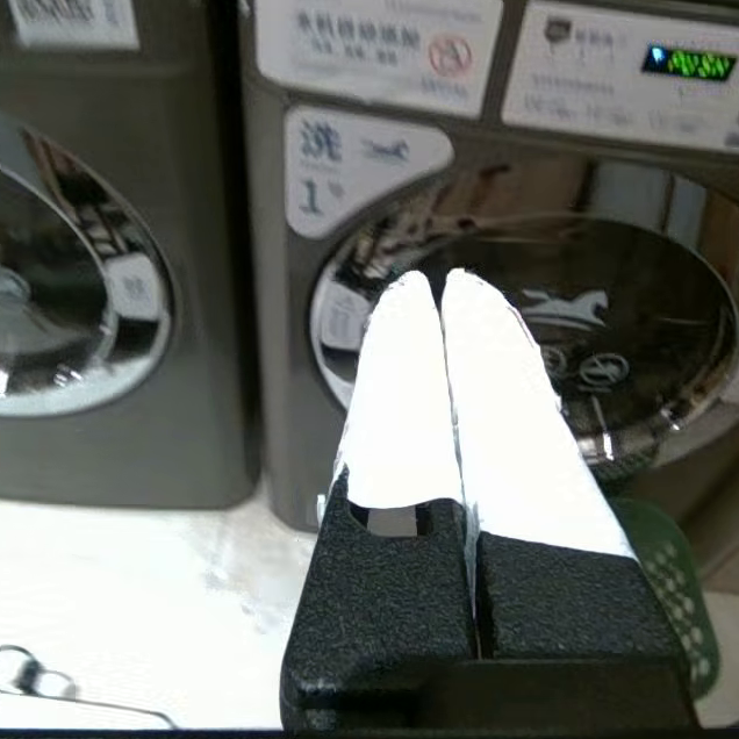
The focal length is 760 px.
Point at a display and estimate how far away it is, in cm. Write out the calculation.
Position in the image: (695, 64)
Opposite edges: (645, 58), (733, 68)
Size in the image = √((733 - 645)² + (68 - 58)²) = 89 px
True size ≈ 6.5 cm
Depth = focal length × true size / size in the image = 760 × 6.5 / 89 = 55.5 cm
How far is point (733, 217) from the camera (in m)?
0.668
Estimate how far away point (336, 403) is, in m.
0.947
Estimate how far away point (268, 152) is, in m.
0.683
